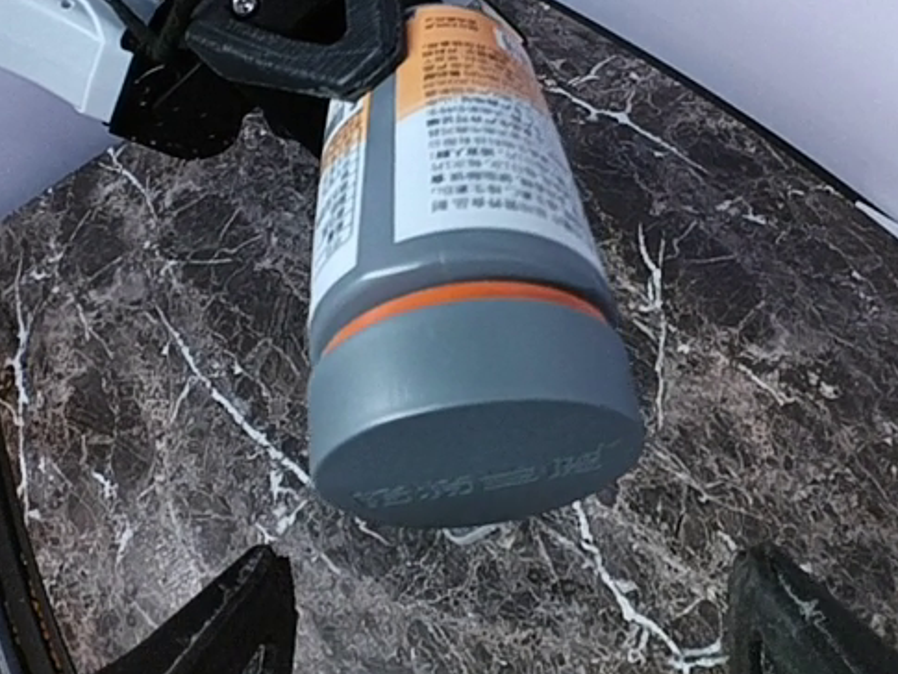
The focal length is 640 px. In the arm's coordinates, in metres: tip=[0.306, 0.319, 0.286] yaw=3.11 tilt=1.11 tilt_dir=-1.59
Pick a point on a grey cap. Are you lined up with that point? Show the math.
Grey cap: at (474, 410)
Where the gripper would land if lowered straight down: (527, 658)
Gap right in the picture ≈ -0.004 m
Gap up in the picture ≈ 0.018 m
Picture right, in the arm's axes = (cos(yaw), sin(yaw)) = (cos(3.11), sin(3.11)) = (-1.000, 0.032)
Picture up, in the arm's axes = (-sin(yaw), cos(yaw)) = (-0.032, -1.000)
Move = gap right × picture right + gap up × picture up = -0.004 × (-1.000, 0.032) + 0.018 × (-0.032, -1.000) = (0.003, -0.018) m
New position = tip + move = (0.306, 0.319) + (0.003, -0.018) = (0.309, 0.301) m
Length of the move = √(0.003² + (-0.018)²) = 0.018 m
Lined up (within 0.02 m)? 0.018 < 0.02, so yes
